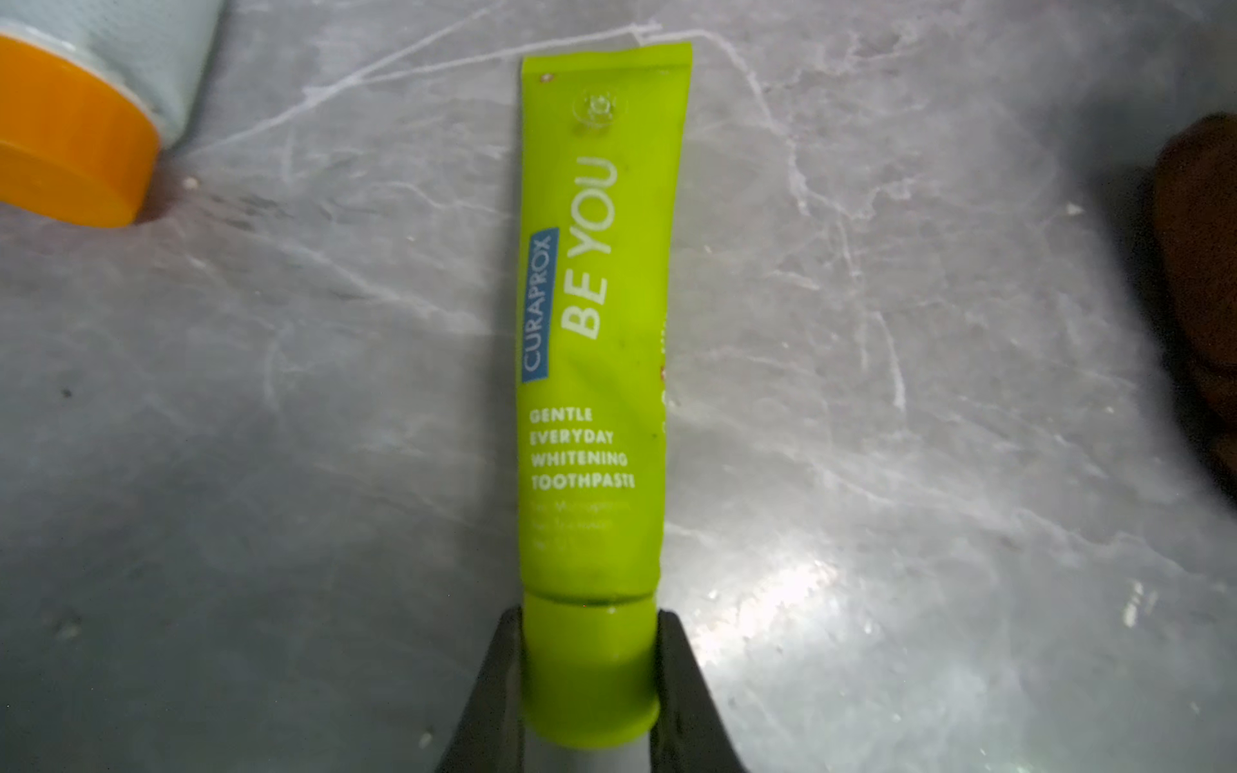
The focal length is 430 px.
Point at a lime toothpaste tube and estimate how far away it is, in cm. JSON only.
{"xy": [603, 103], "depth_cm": 10.2}
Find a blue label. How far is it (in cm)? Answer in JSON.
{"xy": [543, 245], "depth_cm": 9.6}
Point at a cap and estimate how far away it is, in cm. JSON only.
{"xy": [590, 669], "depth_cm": 8.1}
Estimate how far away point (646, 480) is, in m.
0.090
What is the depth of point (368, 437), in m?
0.102
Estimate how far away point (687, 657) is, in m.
0.079
